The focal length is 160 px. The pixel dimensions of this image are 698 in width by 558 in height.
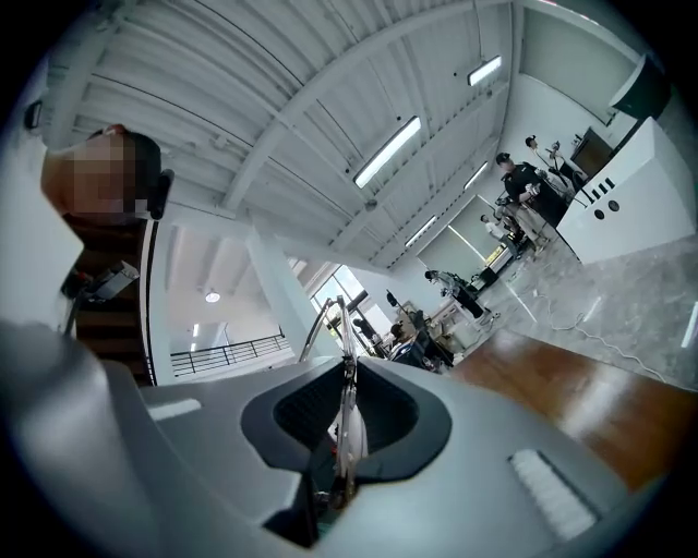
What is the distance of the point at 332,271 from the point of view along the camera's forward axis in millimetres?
7278

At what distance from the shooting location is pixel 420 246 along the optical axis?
5.463 meters

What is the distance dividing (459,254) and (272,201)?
5.452m

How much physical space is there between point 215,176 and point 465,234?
6.138 m

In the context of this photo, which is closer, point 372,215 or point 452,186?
point 372,215

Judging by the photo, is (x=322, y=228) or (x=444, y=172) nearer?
(x=322, y=228)

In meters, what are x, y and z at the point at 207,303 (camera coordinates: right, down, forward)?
(-5.355, 0.998, 4.981)

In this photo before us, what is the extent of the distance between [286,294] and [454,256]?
5445 mm

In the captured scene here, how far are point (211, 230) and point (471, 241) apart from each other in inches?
244.97

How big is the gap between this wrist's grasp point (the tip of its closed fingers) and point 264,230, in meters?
1.838

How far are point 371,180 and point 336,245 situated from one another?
1.283 metres

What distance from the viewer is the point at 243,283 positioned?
5.740 meters

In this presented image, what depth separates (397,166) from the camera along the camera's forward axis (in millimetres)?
2408

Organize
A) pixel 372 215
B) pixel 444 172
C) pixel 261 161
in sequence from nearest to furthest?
1. pixel 261 161
2. pixel 372 215
3. pixel 444 172

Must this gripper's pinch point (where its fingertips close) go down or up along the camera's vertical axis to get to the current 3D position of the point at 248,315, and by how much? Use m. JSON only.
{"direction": "down", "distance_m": 1.684}

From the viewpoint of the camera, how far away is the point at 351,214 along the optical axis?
108.41 inches

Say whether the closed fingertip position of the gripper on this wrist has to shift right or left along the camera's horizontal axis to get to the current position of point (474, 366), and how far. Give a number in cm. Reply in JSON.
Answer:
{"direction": "right", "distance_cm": 52.2}

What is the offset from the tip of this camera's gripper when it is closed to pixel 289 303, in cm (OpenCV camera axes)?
(-44.1, 14.2, 104.4)

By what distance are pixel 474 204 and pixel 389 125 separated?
177.29 inches

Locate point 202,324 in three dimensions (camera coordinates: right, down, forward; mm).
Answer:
(-5693, 1817, 4913)

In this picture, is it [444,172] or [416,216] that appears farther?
[416,216]

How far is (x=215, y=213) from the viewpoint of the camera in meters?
1.206

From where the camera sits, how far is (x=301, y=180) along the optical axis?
1758 mm

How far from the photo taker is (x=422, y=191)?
3421mm

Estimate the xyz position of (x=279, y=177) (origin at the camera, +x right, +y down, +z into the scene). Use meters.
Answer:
(-0.791, -1.109, 1.582)

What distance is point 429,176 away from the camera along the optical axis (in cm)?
307.9

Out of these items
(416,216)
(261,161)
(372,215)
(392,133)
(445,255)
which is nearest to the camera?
(261,161)
